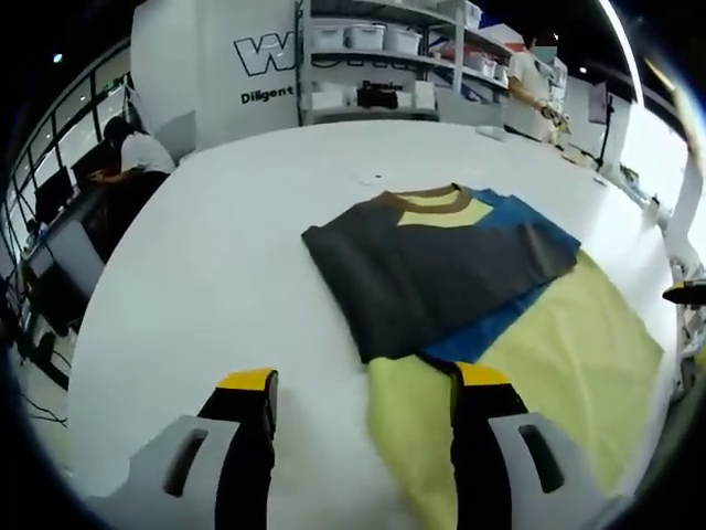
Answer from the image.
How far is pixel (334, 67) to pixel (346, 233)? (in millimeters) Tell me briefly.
Roughly 2557 millimeters in a straight line.
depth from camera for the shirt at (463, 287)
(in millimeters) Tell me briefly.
The depth is 178 millimeters.
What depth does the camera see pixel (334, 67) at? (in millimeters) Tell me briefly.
Approximately 1786 millimeters.
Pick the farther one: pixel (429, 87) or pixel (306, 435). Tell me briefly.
That's pixel (429, 87).
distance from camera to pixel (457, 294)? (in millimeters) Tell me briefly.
Approximately 173 millimeters.
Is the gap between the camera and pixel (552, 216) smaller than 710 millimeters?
Yes
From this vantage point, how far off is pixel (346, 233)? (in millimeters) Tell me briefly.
Approximately 235 millimeters.
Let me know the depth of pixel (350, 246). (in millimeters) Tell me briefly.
The camera is 218 millimeters from pixel (350, 246).
